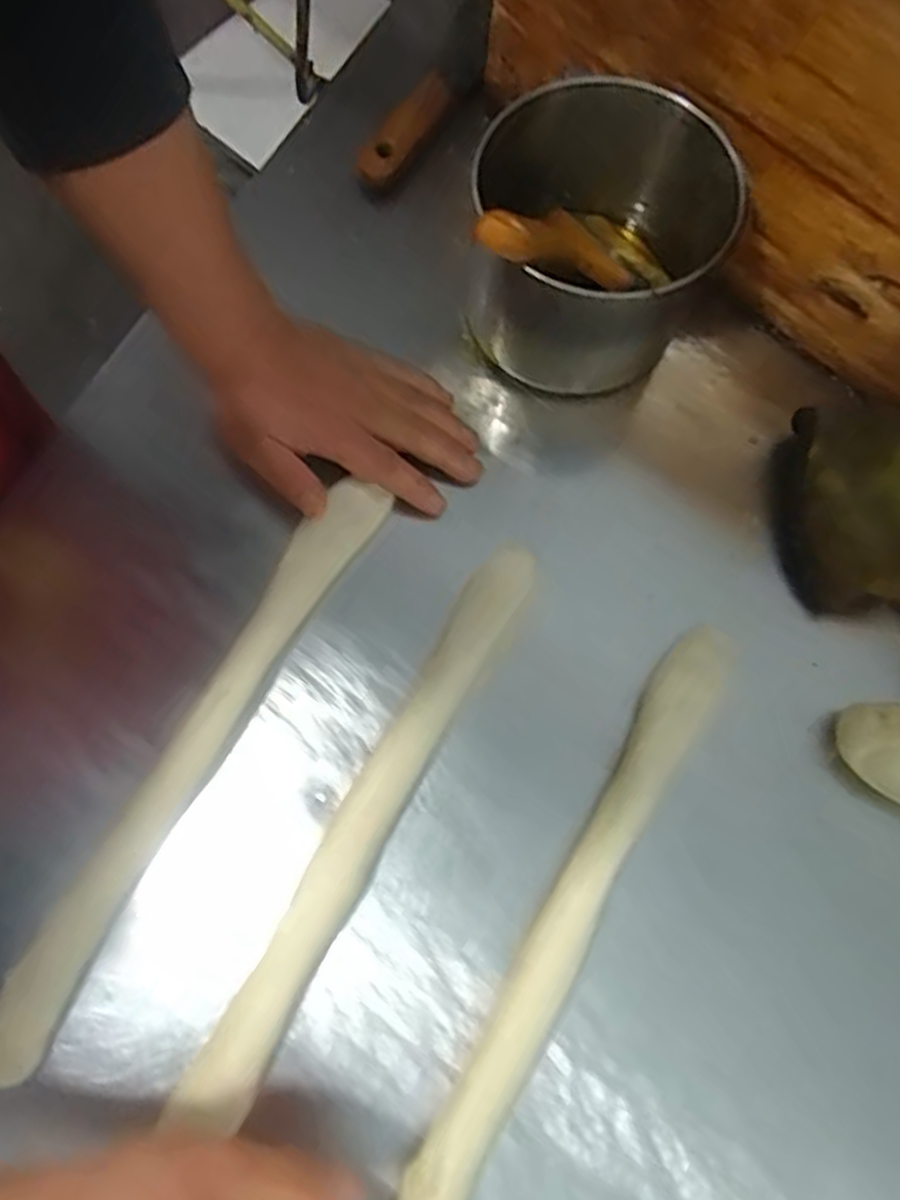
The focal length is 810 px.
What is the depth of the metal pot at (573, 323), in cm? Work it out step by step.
Endpoints: (607, 74), (607, 394)
Physical span ≈ 18.8 cm
Apparent span = 394 − 74 = 320 px
Distance = focal length × physical span ÷ apparent span = 810 × 18.8 ÷ 320 = 47.6 cm
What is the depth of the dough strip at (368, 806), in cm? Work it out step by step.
Endpoints: (527, 551), (194, 1132)
Physical span ≈ 35.9 cm
Apparent span = √((527 − 194)² + (1132 − 551)²) = 670 px
Distance = focal length × physical span ÷ apparent span = 810 × 35.9 ÷ 670 = 43.4 cm
